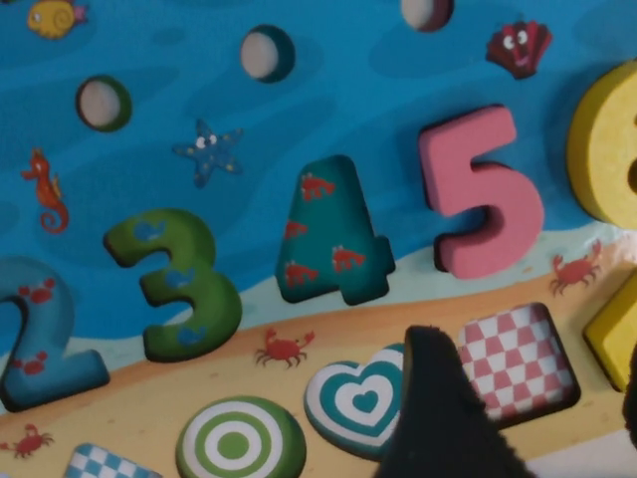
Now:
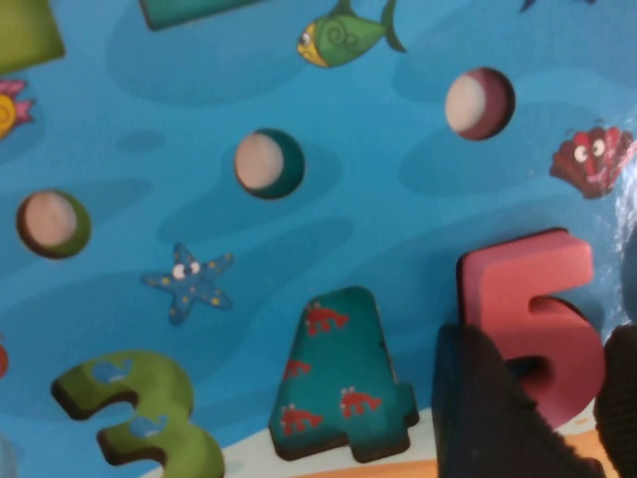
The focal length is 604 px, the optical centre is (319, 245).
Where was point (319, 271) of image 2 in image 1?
[310, 142]
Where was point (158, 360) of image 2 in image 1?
[186, 218]
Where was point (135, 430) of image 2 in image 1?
[170, 282]
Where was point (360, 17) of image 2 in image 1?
out of view
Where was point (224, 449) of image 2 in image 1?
[241, 293]
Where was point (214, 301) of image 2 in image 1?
[229, 167]
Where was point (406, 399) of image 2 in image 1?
[385, 254]
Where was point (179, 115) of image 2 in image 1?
[198, 15]
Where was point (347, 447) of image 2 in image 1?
[339, 293]
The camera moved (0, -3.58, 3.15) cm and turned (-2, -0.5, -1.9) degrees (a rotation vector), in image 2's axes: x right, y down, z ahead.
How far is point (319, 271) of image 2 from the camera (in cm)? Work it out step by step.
Same point in image 1: (310, 142)
Lens distortion: small
Corrected for the turn = (310, 142) rotated by (2, 0.5, 1.9) degrees = (319, 120)
Parallax in y = 120 - 271 = -151 px
Pixels from centre = 120 - 245 = -125 px
Depth = (focal length * move down - pixels from centre * move ahead) / parallax = (604 * (-3.58) - (-125) * 3.15) / (-151) = (-2162.32 - (-393.75)) / (-151) = -1768.57 / (-151) = 11.7 cm
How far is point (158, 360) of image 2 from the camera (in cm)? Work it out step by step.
Same point in image 1: (186, 218)
Lens distortion: small
Corrected for the turn = (186, 218) rotated by (2, 0.5, 1.9) degrees = (193, 193)
Parallax in y = 193 - 360 = -167 px
Pixels from centre = 193 - 245 = -52 px
Depth = (focal length * move down - pixels from centre * move ahead) / parallax = (604 * (-3.58) - (-52) * 3.15) / (-167) = (-2162.32 - (-163.8)) / (-167) = -1998.52 / (-167) = 12.0 cm
